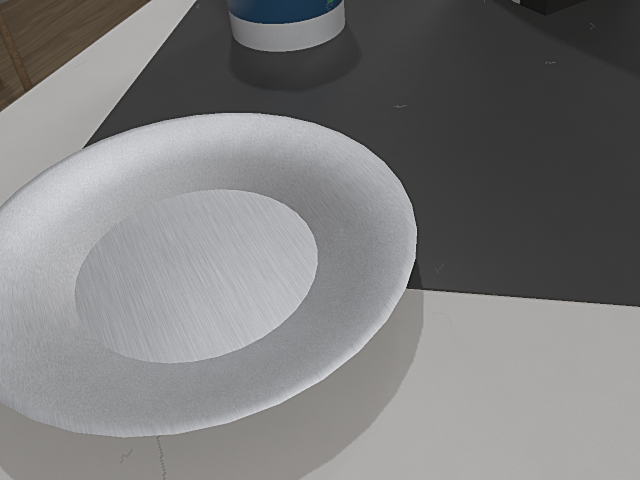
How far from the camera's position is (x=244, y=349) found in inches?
7.44

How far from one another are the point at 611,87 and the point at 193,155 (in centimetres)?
18.7

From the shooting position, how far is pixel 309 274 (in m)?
0.211

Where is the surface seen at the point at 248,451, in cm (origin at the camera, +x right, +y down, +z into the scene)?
(-1.9, 5.6, 17.1)

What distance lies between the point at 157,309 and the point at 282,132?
0.088 metres

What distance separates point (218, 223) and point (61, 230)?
2.16 inches

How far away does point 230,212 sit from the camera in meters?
0.238

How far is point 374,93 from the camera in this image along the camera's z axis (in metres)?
0.301

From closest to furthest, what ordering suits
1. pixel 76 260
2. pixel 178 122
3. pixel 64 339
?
pixel 64 339 < pixel 76 260 < pixel 178 122

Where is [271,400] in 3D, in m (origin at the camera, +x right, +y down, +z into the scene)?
(-0.012, 0.040, 0.160)

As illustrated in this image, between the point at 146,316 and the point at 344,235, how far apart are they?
69 mm

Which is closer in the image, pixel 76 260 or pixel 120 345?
pixel 120 345

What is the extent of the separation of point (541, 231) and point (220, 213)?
11.4cm

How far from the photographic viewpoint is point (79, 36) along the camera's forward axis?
2.611 meters

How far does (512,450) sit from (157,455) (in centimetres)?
9.3

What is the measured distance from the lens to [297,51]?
0.338 m

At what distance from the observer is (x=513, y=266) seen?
8.36 inches

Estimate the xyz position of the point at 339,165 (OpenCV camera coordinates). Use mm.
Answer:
(7, -27, 236)

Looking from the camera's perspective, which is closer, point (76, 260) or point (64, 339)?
point (64, 339)

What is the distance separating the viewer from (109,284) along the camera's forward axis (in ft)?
0.704

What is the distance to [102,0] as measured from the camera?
9.443 ft

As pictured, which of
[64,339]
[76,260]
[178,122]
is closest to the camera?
[64,339]

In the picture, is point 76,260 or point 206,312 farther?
point 76,260
